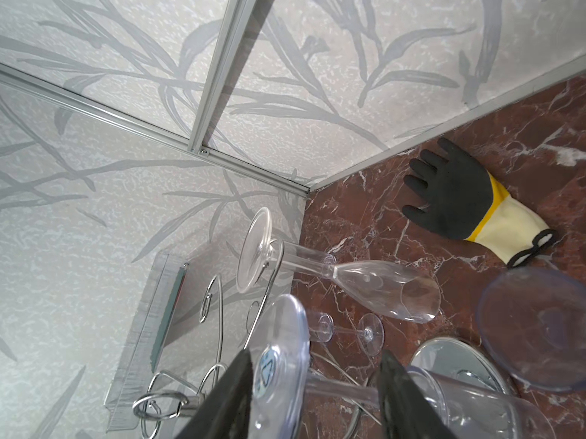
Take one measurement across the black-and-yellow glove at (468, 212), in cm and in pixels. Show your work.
Actual span ≈ 23.8 cm
Opposite edges: (410, 160), (523, 262)
Span in the image = √((523 - 410)² + (262 - 160)²) = 152 px
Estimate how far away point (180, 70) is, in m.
0.509
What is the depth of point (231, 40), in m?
0.373
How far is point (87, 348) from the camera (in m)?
0.612
